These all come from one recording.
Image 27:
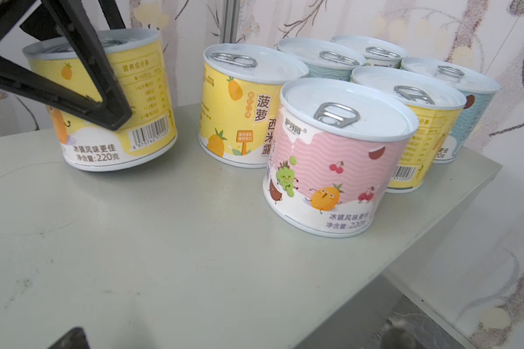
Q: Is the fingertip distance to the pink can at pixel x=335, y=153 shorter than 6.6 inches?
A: Yep.
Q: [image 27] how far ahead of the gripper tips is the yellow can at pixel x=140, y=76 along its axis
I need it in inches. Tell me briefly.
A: Estimated 4.2 inches.
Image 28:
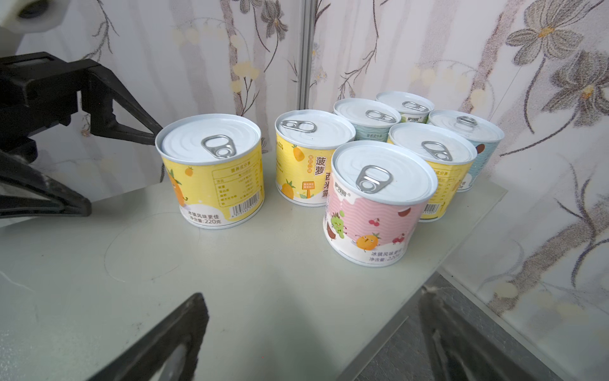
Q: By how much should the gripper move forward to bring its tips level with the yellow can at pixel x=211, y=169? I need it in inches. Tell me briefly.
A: 2.9 inches more.
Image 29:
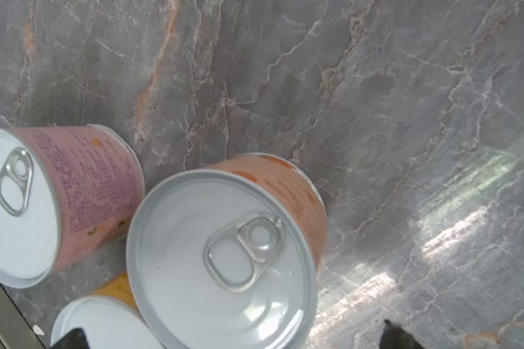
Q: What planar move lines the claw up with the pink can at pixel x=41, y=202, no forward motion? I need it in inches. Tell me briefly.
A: Move 3.6 inches left and 0.5 inches up to align with the pink can at pixel x=41, y=202.
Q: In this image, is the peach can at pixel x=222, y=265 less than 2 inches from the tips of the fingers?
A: Yep.
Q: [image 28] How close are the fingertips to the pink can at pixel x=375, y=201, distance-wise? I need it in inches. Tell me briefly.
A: approx 2.6 inches
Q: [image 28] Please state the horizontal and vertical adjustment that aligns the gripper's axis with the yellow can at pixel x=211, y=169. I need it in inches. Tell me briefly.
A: Correction is 2.6 inches left and 1.2 inches up.
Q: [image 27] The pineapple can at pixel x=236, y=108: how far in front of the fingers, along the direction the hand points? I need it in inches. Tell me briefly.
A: Approximately 5.2 inches.
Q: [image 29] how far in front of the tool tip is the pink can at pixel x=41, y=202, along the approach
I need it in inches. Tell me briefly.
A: It's 2.4 inches.
